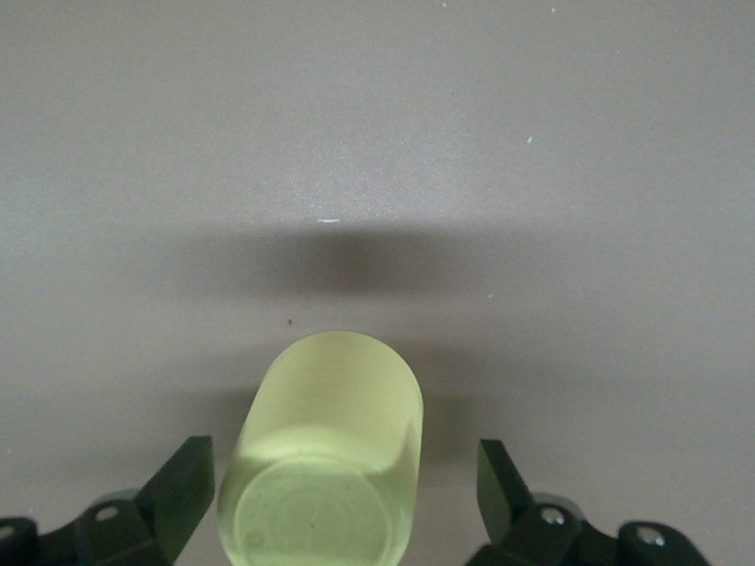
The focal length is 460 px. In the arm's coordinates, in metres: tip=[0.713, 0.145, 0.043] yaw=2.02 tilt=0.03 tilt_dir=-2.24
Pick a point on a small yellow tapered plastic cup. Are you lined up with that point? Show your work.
Small yellow tapered plastic cup: pixel (319, 492)
Going straight down, the gripper lands at: (350, 450)
Offset right in the image ≈ -0.005 m
Offset up in the image ≈ 0.008 m (measured parallel to the ground, though from here the point appears below the landing spot)
Image right, in the arm's axes = (cos(yaw), sin(yaw)) = (cos(2.02), sin(2.02)) = (-0.434, 0.901)
Image up, in the arm's axes = (-sin(yaw), cos(yaw)) = (-0.901, -0.434)
Move = offset right × image right + offset up × image up = -0.005 × (-0.434, 0.901) + 0.008 × (-0.901, -0.434) = (-0.005, -0.008) m
Goal = tip + move = (0.713, 0.145) + (-0.005, -0.008) = (0.708, 0.137) m
Length of the move = √((-0.005)² + (-0.008)²) = 0.009 m
Lined up (within 0.02 m)? 0.009 < 0.02, so yes
